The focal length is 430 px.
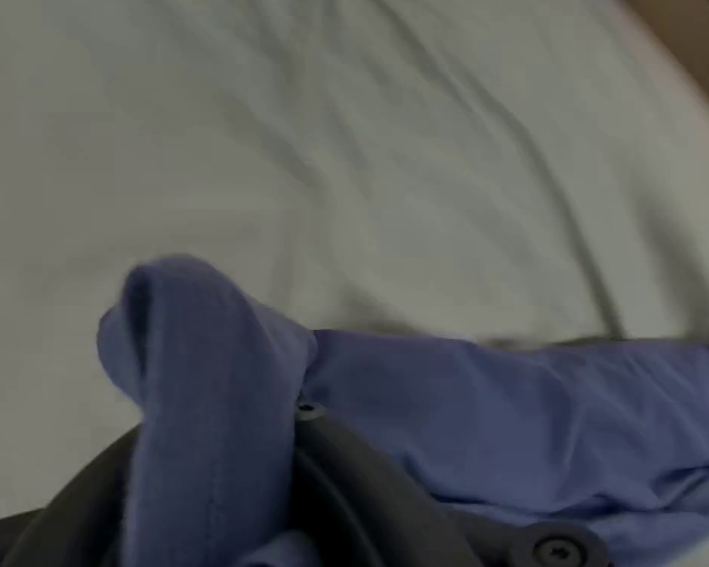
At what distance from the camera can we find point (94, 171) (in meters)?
0.20

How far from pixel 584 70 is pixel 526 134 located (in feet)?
0.64

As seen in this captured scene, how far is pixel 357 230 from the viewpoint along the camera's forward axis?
0.23 meters

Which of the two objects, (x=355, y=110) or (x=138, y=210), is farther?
(x=355, y=110)

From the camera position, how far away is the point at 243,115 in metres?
0.24

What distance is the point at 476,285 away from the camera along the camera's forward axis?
9.15 inches

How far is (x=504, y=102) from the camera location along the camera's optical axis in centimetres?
32.1

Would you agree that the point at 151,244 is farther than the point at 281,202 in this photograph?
No

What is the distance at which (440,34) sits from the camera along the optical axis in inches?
13.77

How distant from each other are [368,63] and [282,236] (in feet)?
0.57

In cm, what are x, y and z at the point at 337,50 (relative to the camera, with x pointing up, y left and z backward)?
(17.6, 0.6, -29.7)

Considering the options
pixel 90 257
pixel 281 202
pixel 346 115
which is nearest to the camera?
pixel 90 257

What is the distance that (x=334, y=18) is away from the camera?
31.9cm

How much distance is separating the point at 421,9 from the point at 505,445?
1.254ft

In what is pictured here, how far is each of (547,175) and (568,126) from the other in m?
0.08

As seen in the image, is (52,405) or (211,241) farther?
(211,241)

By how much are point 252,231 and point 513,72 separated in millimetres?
294

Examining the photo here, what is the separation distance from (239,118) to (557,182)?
0.23m

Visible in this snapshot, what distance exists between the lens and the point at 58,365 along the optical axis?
15.7 centimetres

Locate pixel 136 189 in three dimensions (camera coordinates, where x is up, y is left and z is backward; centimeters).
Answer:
(4.8, 11.4, -20.1)

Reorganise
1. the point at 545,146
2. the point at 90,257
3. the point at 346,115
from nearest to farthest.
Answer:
the point at 90,257 → the point at 346,115 → the point at 545,146

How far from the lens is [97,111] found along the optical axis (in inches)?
8.48

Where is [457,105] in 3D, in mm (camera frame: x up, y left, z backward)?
(128, -83, -301)
